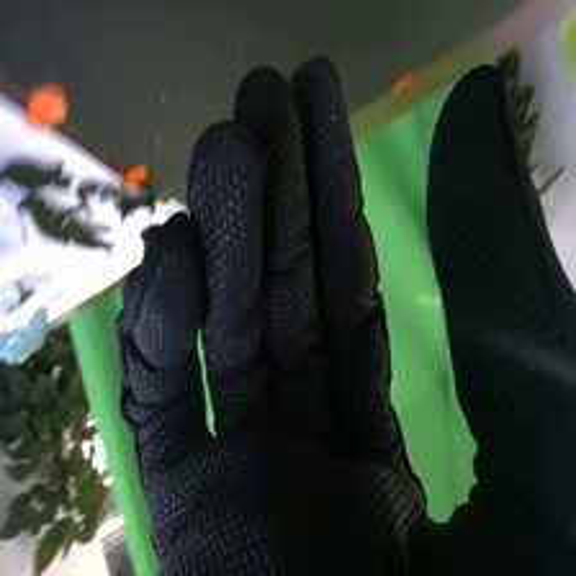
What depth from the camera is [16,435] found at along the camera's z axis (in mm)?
2354

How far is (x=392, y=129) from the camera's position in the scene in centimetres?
125.7

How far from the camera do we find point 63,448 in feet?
8.394

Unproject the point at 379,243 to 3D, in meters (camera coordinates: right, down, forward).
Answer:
(0.384, -0.105, 1.260)

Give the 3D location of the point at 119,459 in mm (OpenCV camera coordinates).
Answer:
(-774, 440, 1303)

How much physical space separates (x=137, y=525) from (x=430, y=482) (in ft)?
4.390

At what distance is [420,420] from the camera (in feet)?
4.183

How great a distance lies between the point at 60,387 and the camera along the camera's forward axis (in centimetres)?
245.2

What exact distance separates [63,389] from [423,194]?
2883 mm

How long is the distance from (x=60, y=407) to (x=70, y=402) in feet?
0.240

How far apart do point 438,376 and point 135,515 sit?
1416 mm

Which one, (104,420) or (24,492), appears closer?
(104,420)

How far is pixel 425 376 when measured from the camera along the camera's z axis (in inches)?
49.75

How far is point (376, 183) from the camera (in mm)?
1256

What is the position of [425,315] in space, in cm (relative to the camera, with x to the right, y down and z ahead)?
(58.4, 7.1, 125.4)

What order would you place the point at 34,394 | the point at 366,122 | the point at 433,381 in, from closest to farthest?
1. the point at 366,122
2. the point at 433,381
3. the point at 34,394

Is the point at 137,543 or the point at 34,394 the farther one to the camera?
the point at 34,394

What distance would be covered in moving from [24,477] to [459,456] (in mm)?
3215

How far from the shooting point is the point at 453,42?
30.2cm

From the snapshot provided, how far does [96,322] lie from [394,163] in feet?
4.459

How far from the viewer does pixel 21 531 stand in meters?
2.417

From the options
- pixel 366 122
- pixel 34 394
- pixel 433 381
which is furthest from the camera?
pixel 34 394
